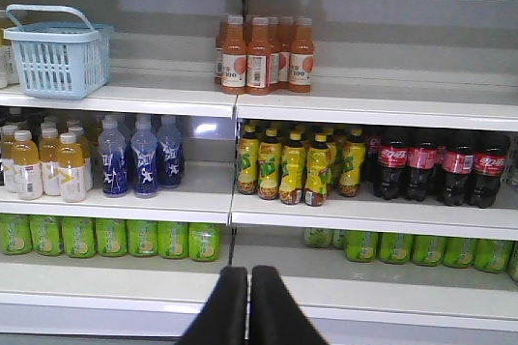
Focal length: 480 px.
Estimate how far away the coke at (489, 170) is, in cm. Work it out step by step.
True size ≈ 7.8 cm
Endpoints: (473, 166), (501, 173)
Apparent size = sqrt((501 - 473)^2 + (173 - 166)^2) = 29 px
Distance from the camera = focal length * true size / apparent size = 480 * 7.8 / 29 = 129.1 cm
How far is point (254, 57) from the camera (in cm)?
125.0
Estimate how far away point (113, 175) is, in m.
1.333
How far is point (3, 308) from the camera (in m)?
1.386
